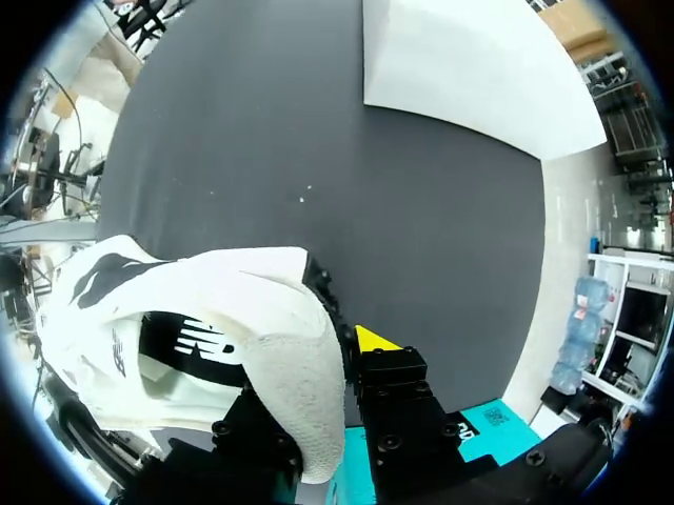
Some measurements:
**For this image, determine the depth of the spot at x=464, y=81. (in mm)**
201mm

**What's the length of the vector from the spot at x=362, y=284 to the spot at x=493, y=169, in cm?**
22.1cm

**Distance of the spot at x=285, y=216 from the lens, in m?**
0.211m

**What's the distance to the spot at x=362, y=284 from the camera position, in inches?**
8.7in

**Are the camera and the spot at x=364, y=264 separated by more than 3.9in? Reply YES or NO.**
YES

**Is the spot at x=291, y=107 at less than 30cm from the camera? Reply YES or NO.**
YES

